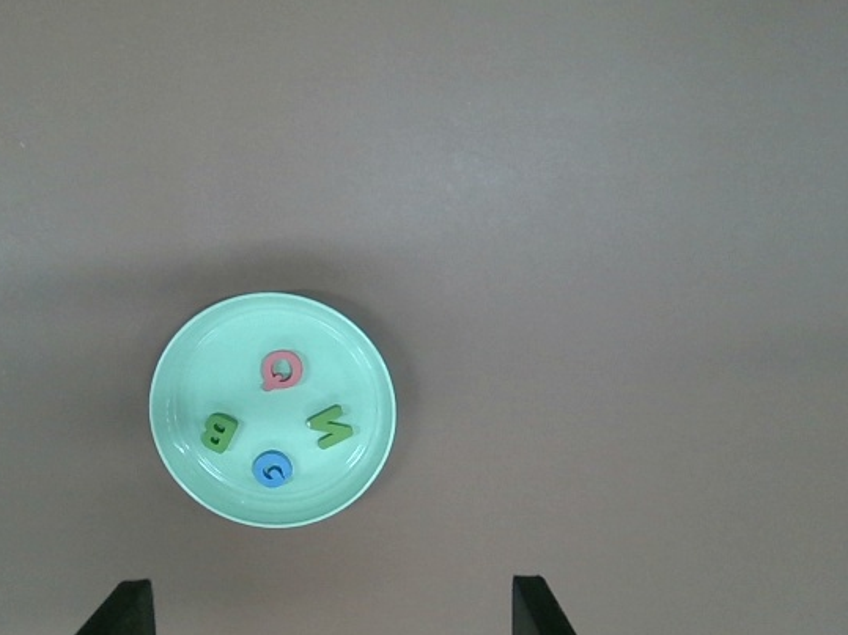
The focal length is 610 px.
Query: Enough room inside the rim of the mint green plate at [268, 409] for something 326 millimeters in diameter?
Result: no
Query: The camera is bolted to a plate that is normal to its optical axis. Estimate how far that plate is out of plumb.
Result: approximately 80 deg
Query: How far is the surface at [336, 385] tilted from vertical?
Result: approximately 89 deg
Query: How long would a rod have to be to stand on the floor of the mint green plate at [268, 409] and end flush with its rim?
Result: approximately 22 millimeters
